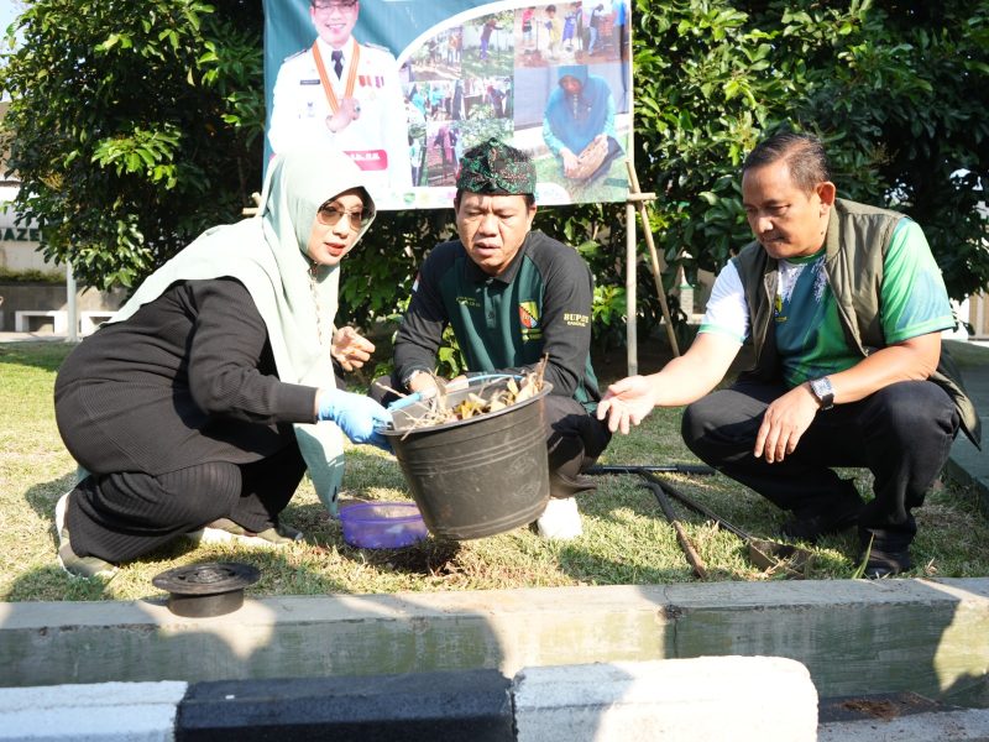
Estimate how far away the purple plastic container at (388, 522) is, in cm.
371.9
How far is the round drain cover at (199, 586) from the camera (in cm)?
279.1
